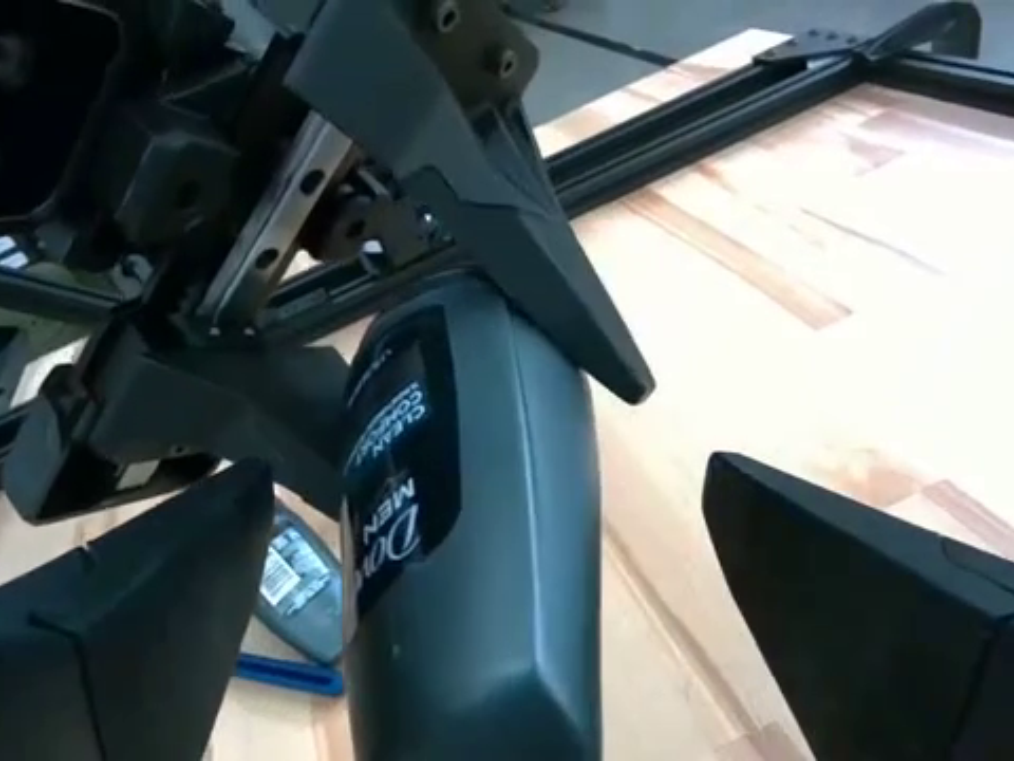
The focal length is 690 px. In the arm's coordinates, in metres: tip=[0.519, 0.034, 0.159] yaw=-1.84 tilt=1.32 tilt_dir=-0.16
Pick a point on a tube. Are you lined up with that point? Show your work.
Tube: at (476, 508)
Spot straight below the gripper: (506, 493)
Error right in the picture ≈ 0.004 m
Error up in the picture ≈ -0.026 m
Picture right, in the arm's axes = (cos(yaw), sin(yaw)) = (cos(-1.84), sin(-1.84)) = (-0.266, -0.964)
Picture up, in the arm's axes = (-sin(yaw), cos(yaw)) = (0.964, -0.266)
Move = error right · picture right + error up · picture up = 0.004 · (-0.266, -0.964) + (-0.026) · (0.964, -0.266) = (-0.026, 0.003) m
Goal = tip + move = (0.519, 0.034) + (-0.026, 0.003) = (0.493, 0.037) m
Length of the move = √((-0.026)² + 0.003²) = 0.026 m
Lined up (within 0.02 m)? 0.026 ≥ 0.02, so no
